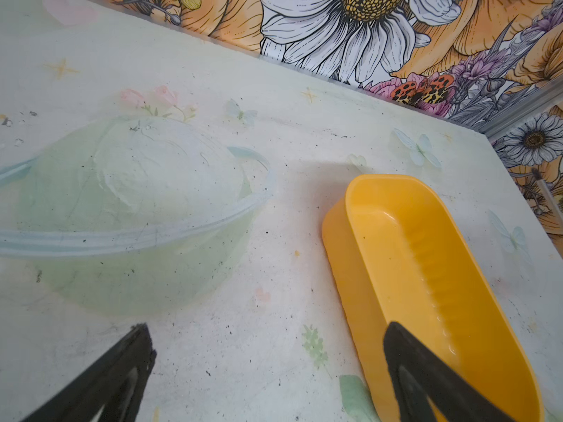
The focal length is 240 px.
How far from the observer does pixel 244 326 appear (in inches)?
8.08

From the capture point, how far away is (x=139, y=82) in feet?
0.859

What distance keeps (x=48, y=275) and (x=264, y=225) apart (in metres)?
0.176

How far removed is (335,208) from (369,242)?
91 millimetres

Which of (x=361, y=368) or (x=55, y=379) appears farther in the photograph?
(x=361, y=368)

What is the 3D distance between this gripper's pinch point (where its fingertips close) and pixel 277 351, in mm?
130

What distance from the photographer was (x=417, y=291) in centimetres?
31.5

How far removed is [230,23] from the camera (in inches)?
14.08

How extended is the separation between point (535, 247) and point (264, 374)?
0.648 m

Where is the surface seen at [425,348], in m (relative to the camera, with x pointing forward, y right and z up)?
(0.082, 0.047, -0.043)

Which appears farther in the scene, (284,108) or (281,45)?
(281,45)

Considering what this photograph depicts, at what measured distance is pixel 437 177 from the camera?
0.477 metres

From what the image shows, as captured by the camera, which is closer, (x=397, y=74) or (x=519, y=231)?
(x=397, y=74)

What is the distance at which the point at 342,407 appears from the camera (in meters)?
0.214

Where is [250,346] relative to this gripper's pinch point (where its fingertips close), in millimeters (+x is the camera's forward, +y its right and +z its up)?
(105, -22, -59)

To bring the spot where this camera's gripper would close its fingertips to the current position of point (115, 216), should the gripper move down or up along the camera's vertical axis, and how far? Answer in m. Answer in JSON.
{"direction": "up", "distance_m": 0.044}

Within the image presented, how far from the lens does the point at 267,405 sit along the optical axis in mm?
189

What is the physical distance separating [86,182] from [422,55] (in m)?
0.584

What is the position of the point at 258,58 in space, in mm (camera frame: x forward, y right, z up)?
(382, -39, 234)

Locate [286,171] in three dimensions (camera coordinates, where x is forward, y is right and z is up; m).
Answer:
(0.299, 0.005, 0.048)

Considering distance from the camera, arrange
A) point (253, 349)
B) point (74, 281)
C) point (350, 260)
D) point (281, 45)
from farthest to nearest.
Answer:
point (281, 45) > point (350, 260) > point (253, 349) > point (74, 281)

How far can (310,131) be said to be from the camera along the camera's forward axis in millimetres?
354

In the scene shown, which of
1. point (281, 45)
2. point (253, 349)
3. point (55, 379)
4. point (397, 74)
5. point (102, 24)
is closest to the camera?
point (55, 379)

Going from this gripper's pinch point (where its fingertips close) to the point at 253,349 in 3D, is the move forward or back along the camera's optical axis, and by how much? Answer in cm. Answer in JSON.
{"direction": "forward", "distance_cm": 10.5}

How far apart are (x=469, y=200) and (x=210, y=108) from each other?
0.522 metres

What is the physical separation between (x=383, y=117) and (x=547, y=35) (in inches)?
15.08

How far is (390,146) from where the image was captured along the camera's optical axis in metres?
0.443
